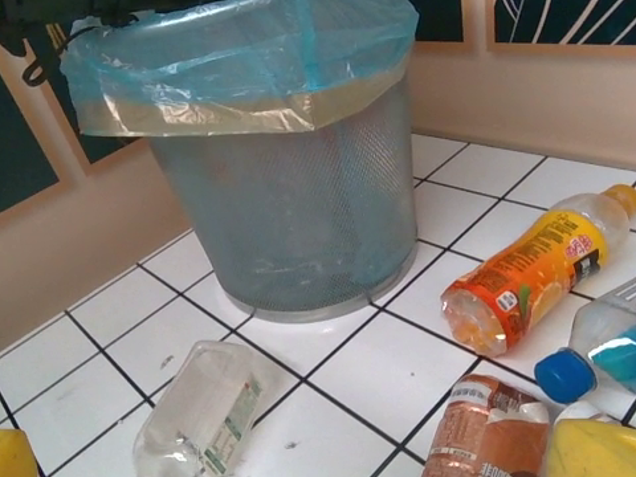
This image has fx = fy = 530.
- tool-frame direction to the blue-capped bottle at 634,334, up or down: down
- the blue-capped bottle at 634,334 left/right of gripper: right
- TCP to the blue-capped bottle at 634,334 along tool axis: 201 mm
